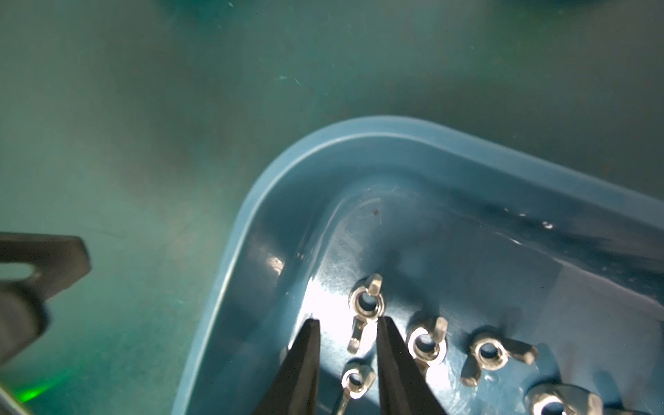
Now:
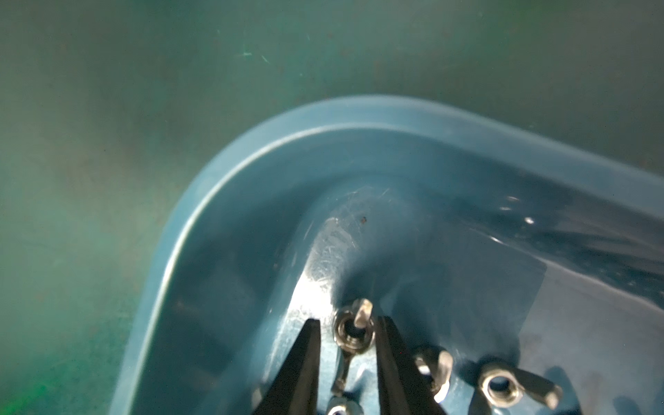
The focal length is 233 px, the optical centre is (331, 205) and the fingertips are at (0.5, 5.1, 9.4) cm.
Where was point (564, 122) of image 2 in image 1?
[542, 133]
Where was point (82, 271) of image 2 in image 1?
[138, 255]
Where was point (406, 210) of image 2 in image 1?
[412, 203]
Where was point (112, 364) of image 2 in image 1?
[160, 333]
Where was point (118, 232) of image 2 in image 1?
[169, 222]
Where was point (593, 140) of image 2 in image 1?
[566, 148]
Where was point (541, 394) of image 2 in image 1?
[521, 353]
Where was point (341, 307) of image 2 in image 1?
[356, 283]
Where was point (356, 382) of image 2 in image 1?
[367, 351]
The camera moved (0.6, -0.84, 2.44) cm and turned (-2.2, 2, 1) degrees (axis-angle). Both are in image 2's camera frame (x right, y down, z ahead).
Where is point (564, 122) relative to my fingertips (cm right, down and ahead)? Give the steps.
Match in image 1: (542, 133)
Lens distortion: small
With the camera's turn undone = (542, 133) rotated by (2.2, -2, -1) degrees = (529, 122)
Disparity in x = 529 - 564 = -35 px
Pixels from centre = 529 - 331 = 198 px
Depth = (focal length * move right - pixels from centre * move ahead) / disparity = (233 * 0.6 - 198 * 2.44) / (-35) = (139.8 - 483.12) / (-35) = -343.32 / (-35) = 9.8 cm
Right of the camera ~ 9.8 cm
Down from the camera ~ -3.3 cm
From the fingertips = (right, down, depth) - fingertips = (9.8, -3.3, 9.8) - (0.5, 5.1, 9.4) = (9.3, -8.4, 0.4) cm
Is that point where the fingertips would close? no
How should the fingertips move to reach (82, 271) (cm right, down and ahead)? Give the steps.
Match in image 1: (138, 255)
Lens distortion: small
With the camera's turn undone = (138, 255) rotated by (2.2, -2, -1) degrees = (126, 251)
Disparity in x = 126 - 82 = 44 px
Pixels from centre = 126 - 331 = -205 px
Depth = (focal length * move right - pixels from centre * move ahead) / disparity = (233 * 0.6 - (-205) * 2.44) / 44 = (139.8 - (-500.2)) / 44 = 640 / 44 = 14.5 cm
Right of the camera ~ -15.6 cm
Down from the camera ~ 3.9 cm
From the fingertips = (right, down, depth) - fingertips = (-15.6, 3.9, 14.5) - (0.5, 5.1, 9.4) = (-16.1, -1.2, 5.1) cm
Is that point where the fingertips would close? no
